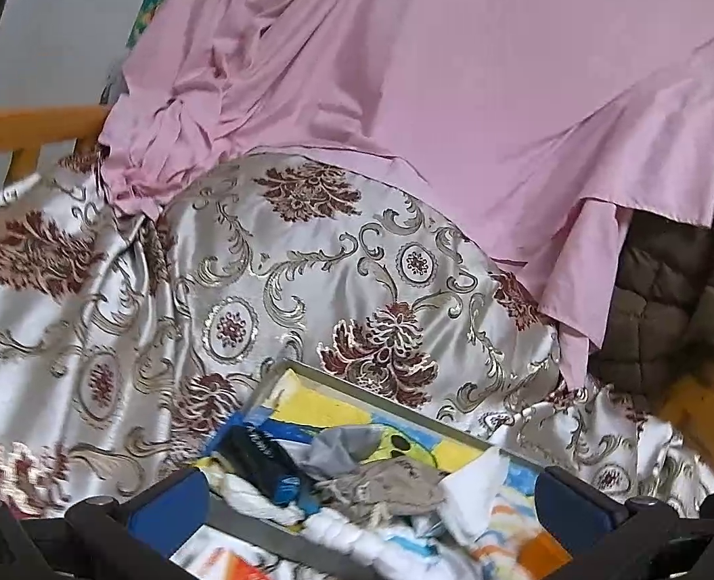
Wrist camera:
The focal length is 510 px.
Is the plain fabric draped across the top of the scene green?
No, the plain draped fabric is pink.
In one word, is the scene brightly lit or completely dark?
Bright
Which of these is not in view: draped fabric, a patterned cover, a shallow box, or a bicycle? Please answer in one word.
Bicycle
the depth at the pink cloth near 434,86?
~102.9cm
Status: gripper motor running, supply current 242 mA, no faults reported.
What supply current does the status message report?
242 mA
